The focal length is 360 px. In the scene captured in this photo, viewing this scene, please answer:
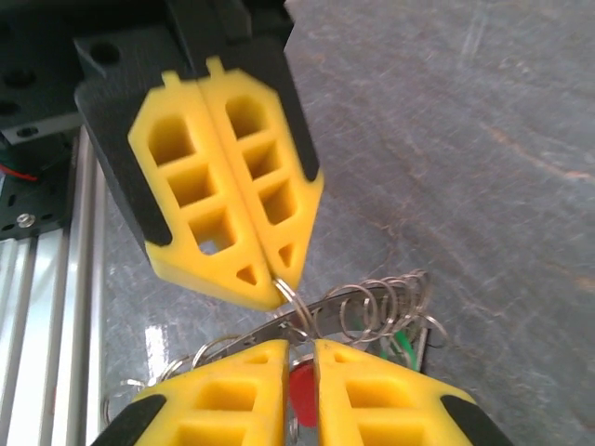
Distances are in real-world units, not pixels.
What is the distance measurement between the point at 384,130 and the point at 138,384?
31.8 centimetres

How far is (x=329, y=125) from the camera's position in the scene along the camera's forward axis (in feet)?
1.29

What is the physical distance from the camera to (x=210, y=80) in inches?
3.42

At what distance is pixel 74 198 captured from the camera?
0.36 metres

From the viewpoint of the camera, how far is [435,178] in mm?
339

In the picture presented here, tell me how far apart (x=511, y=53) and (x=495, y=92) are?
0.09m

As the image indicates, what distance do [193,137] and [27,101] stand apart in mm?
49

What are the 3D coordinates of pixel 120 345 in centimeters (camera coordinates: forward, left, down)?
(27.1, 13.6, 9.4)

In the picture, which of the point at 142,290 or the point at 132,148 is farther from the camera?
the point at 142,290

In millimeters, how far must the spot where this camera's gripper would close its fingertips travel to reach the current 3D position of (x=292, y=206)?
40

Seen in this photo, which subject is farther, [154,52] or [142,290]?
[142,290]

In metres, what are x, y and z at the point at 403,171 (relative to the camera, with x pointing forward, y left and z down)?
(0.347, -0.097, -0.046)

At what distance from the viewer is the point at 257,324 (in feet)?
0.89

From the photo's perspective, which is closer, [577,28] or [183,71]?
[183,71]

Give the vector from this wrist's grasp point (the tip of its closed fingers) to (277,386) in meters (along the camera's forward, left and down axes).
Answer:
(-0.025, 0.005, -0.004)

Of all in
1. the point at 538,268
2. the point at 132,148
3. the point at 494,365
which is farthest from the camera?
the point at 538,268

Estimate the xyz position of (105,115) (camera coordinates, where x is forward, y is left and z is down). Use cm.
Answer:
(7.7, 4.2, -2.2)

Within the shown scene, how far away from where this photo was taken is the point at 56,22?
0.08 m

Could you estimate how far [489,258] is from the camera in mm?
287

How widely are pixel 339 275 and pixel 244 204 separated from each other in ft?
0.68

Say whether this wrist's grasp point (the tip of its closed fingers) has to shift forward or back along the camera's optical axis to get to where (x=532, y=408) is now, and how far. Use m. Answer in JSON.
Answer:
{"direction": "forward", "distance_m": 0.132}

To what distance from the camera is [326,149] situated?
1.225 feet

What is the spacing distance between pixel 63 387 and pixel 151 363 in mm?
63

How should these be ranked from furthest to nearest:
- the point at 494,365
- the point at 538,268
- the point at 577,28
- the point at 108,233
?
the point at 577,28 > the point at 108,233 > the point at 538,268 > the point at 494,365

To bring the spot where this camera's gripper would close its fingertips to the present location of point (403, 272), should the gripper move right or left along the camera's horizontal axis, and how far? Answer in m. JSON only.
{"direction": "right", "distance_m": 0.080}

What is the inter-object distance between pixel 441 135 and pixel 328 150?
0.382ft

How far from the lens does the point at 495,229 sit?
302mm
